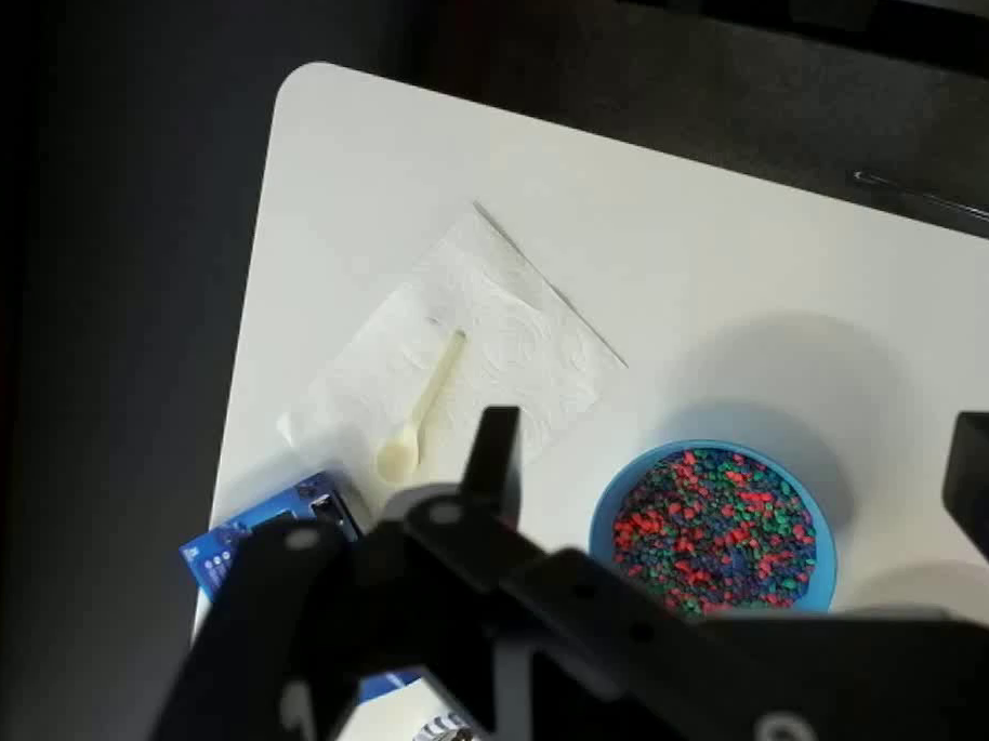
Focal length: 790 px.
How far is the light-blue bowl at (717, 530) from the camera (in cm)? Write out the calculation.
Real size ≈ 17.0 cm
Edges: (590, 531), (827, 523)
Size in pixels = √((827 - 590)² + (531 - 523)²) = 237 px
Depth = focal length · real size / size in pixels = 790 · 17.0 / 237 = 56.7 cm
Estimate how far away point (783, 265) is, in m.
0.581
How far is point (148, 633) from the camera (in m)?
1.120
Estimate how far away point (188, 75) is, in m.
0.937
